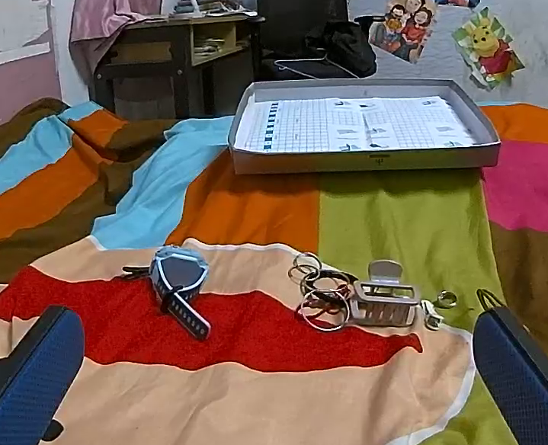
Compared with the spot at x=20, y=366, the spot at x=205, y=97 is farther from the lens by 2.413 meters.
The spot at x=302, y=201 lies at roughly 0.558 meters from the camera.
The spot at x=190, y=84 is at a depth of 1.395 meters.
